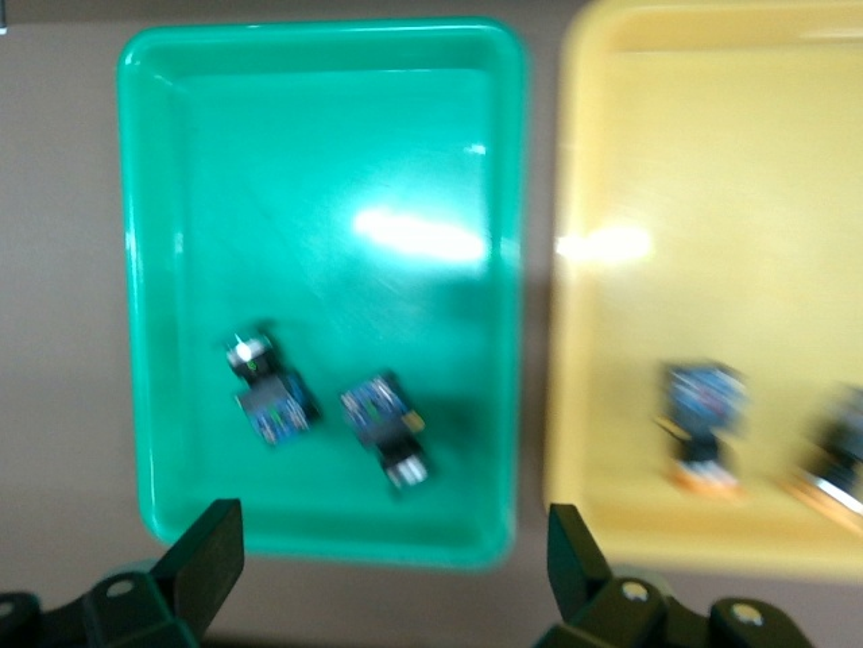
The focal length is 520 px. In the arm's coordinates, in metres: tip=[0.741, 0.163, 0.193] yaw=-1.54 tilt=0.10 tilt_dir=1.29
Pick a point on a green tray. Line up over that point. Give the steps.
Green tray: pixel (321, 172)
Where the gripper would land: (443, 392)
Offset right in the picture ~ -0.079 m
Offset up in the picture ~ 0.146 m
Picture right, in the arm's axes = (cos(yaw), sin(yaw)) = (cos(-1.54), sin(-1.54)) = (0.031, -1.000)
Picture up, in the arm's axes = (-sin(yaw), cos(yaw)) = (1.000, 0.031)
Move = offset right * picture right + offset up * picture up = -0.079 * (0.031, -1.000) + 0.146 * (1.000, 0.031) = (0.144, 0.084) m
New position = tip + move = (0.741, 0.163) + (0.144, 0.084) = (0.885, 0.247) m
Distance to move = sqrt(0.144**2 + 0.084**2) = 0.167 m
Lined up before the move (within 0.02 m)? 0.167 >= 0.02, so no
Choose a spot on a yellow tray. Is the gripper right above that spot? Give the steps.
Yellow tray: pixel (711, 161)
Where the gripper would land: (443, 392)
Offset right in the picture ~ 0.166 m
Offset up in the picture ~ 0.145 m
Picture right, in the arm's axes = (cos(yaw), sin(yaw)) = (cos(-1.54), sin(-1.54)) = (0.031, -1.000)
Picture up, in the arm's axes = (-sin(yaw), cos(yaw)) = (1.000, 0.031)
Move = offset right * picture right + offset up * picture up = 0.166 * (0.031, -1.000) + 0.145 * (1.000, 0.031) = (0.150, -0.162) m
New position = tip + move = (0.741, 0.163) + (0.150, -0.162) = (0.891, 0.001) m
Distance to move = sqrt(0.150**2 + (-0.162)**2) = 0.221 m
Lined up (within 0.02 m)? 0.221 >= 0.02, so no
